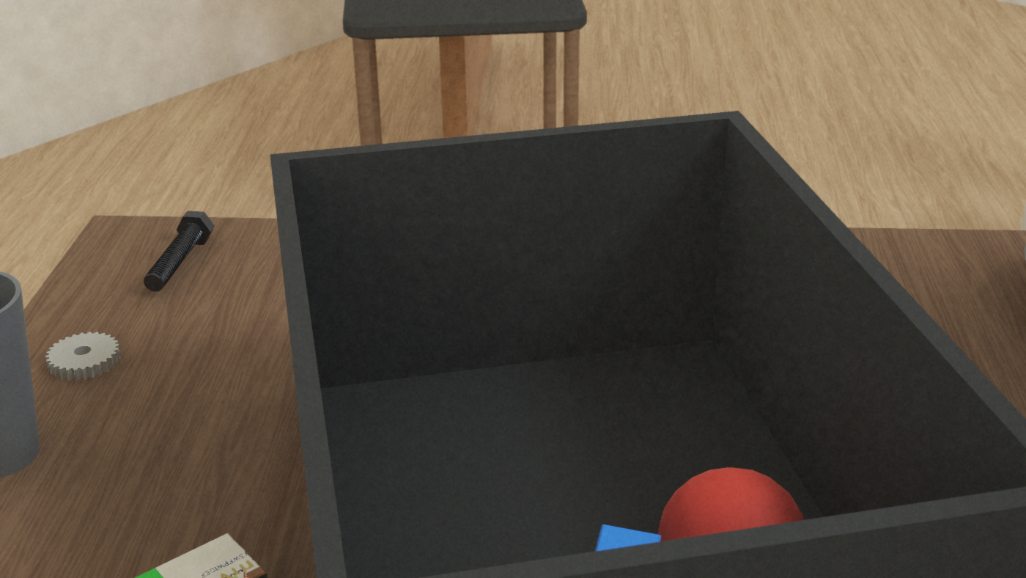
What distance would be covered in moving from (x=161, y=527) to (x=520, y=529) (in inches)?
8.19

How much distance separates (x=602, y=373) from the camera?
886 millimetres

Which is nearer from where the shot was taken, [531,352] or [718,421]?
[718,421]

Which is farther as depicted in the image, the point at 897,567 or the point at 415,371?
the point at 415,371

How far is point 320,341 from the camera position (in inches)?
33.74

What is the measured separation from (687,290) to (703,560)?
42.7 cm

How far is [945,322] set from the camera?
94.3 cm

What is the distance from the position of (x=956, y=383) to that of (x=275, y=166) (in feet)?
1.343

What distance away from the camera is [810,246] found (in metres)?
0.731

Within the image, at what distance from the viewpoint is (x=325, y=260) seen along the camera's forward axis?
0.829 meters

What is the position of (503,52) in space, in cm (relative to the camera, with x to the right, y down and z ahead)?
(-2.5, -63.3, 351.1)

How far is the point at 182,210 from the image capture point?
2715 mm

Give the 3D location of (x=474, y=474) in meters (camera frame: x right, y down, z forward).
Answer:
(-0.023, 0.112, 0.793)

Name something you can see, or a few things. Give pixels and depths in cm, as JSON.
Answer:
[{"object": "bolt", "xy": [179, 248], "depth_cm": 101.7}]

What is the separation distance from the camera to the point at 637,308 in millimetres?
895

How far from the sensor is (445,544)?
0.738m

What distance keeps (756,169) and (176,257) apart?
0.460 meters

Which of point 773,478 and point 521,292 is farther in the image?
point 521,292
